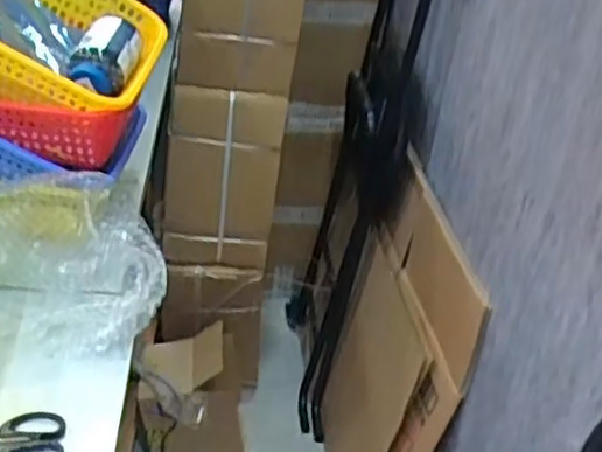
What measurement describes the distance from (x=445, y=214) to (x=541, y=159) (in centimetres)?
26.0

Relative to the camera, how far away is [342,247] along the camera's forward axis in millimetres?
1673

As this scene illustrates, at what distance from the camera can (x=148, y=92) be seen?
1.38 m

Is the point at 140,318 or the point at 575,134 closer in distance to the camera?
the point at 140,318

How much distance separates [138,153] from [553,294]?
1.721 feet

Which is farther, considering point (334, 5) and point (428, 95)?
point (334, 5)

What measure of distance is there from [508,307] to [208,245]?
63.4 cm

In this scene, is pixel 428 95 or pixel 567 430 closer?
pixel 567 430

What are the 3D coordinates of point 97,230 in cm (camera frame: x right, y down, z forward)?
(-19.7, 0.4, 77.7)

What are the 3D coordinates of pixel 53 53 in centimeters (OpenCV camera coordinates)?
(-27.1, -18.9, 87.8)

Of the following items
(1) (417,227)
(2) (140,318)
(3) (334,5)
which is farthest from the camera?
(3) (334,5)

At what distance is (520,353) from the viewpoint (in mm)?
1035

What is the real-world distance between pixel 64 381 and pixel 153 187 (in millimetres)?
763

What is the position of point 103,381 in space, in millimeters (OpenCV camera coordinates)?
(-173, 136, 703)

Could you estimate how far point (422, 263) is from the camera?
1322 millimetres

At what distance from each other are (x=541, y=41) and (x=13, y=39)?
0.64m

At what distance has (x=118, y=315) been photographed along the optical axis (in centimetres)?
73.3

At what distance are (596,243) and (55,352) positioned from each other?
0.56 meters

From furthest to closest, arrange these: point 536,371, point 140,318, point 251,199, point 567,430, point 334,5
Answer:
point 334,5 → point 251,199 → point 536,371 → point 567,430 → point 140,318

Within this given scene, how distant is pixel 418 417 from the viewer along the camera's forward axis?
50.10 inches

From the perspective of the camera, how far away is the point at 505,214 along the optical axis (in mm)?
1131

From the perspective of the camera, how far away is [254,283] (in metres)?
1.60

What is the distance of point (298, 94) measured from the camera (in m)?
1.74
